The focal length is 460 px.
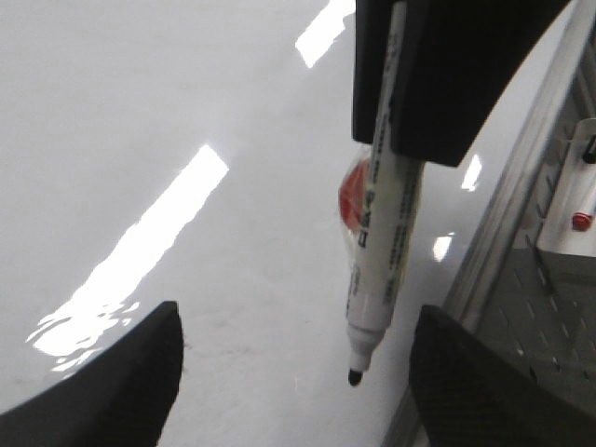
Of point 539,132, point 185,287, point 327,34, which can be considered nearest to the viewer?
point 185,287

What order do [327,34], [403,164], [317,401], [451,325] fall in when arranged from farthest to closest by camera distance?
[327,34] → [317,401] → [403,164] → [451,325]

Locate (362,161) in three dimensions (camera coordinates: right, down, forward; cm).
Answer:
(2.1, -1.4, 14.9)

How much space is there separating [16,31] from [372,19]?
276 millimetres

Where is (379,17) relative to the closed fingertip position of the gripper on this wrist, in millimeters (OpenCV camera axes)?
(23, -86, 15)

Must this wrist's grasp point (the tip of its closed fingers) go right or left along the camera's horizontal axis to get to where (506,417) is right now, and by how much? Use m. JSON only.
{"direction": "right", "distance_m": 0.032}

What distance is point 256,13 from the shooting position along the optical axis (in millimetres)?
343

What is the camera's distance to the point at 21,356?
20.9cm

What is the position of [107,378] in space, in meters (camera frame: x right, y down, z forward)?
(-0.032, 0.029, 0.077)

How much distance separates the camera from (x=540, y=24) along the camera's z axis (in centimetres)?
11.2

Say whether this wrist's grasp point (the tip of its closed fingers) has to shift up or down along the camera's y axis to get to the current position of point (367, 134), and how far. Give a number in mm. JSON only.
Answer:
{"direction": "up", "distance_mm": 55}

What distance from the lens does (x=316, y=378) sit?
0.710ft

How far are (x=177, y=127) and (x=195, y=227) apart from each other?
0.071 meters

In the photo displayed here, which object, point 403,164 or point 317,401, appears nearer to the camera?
point 403,164

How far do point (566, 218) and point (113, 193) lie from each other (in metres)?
0.426

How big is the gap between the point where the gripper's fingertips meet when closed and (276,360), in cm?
11.1

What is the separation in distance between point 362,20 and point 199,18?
231 millimetres

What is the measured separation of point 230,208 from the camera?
0.258 m

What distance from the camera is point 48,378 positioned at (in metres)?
0.206

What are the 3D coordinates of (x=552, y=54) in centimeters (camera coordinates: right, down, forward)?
(19.5, -11.5, 35.6)

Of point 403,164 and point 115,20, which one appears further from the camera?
point 115,20

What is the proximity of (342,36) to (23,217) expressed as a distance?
0.240m

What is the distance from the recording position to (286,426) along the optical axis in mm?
205

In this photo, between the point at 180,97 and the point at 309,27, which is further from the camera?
the point at 309,27

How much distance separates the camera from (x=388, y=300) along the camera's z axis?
0.145m

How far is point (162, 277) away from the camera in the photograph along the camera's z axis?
234mm

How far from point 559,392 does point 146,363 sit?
0.492 meters
